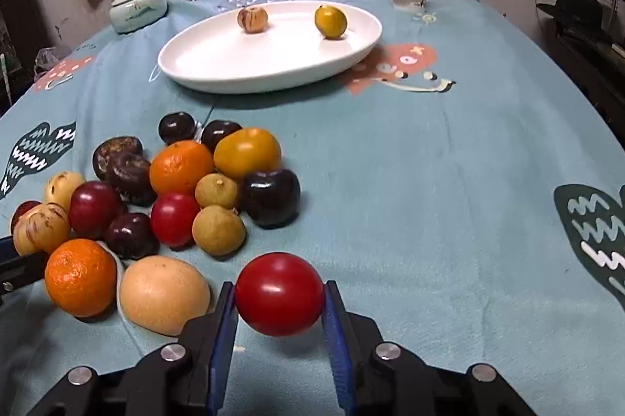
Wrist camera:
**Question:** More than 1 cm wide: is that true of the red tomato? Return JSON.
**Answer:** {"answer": true}

